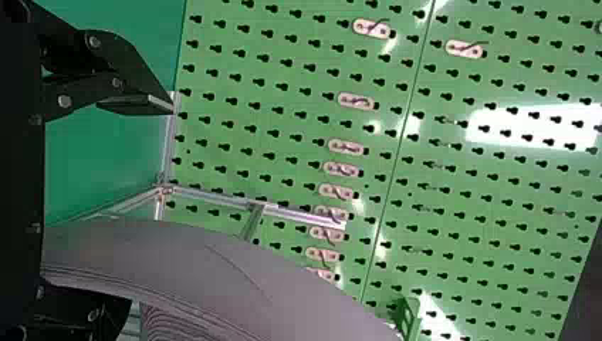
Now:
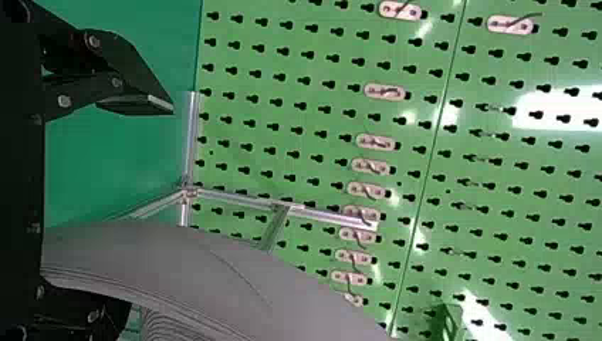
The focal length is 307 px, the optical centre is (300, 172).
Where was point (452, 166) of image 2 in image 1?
[413, 172]
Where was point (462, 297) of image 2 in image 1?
[419, 291]
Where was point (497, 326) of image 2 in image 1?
[448, 316]
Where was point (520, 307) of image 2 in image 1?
[468, 299]
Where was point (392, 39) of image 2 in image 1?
[364, 53]
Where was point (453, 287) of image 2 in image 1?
[412, 282]
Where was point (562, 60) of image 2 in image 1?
[505, 82]
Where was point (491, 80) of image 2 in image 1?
[448, 96]
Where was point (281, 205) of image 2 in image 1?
[256, 204]
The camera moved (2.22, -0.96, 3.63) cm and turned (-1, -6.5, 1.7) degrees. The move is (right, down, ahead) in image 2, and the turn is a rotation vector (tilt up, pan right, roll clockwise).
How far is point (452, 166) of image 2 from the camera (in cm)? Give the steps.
Same point in image 1: (413, 172)
Lens distortion: small
Corrected for the turn = (413, 172) rotated by (1, 6.5, -1.7) degrees = (454, 162)
Shift in y = 162 - 166 = -4 px, too small to triangulate
Depth ≈ 63.9 cm
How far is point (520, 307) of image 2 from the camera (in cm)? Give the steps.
Same point in image 1: (468, 299)
Lens distortion: small
Corrected for the turn = (468, 299) rotated by (1, 6.5, -1.7) degrees = (519, 296)
Shift in y = 296 - 307 = -11 px
Pixels from centre = 296 - 172 = 124 px
Depth = (focal length · move down - pixels from centre · move ahead) / shift = (307 · (-0.96) - 124 · 3.63) / (-11) = (-294.72 - 450.12) / (-11) = -744.84 / (-11) = 67.7 cm
